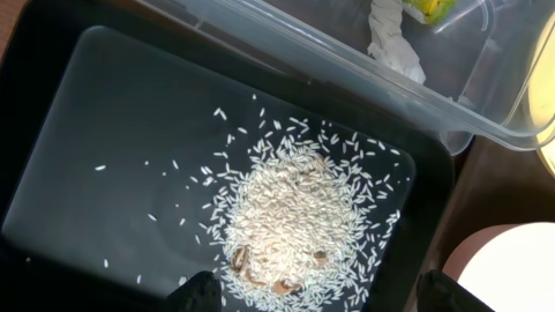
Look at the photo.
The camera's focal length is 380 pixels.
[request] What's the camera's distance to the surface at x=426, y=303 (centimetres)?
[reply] 8.5 centimetres or so.
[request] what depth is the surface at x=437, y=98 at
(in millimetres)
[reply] Depth: 162 millimetres.
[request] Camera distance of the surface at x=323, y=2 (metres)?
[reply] Somewhere near 0.260 metres.
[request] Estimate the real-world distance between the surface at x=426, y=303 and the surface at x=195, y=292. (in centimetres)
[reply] Looks like 5.3 centimetres.
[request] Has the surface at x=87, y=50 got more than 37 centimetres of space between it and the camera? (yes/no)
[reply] no
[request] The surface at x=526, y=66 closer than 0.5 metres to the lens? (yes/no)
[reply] yes
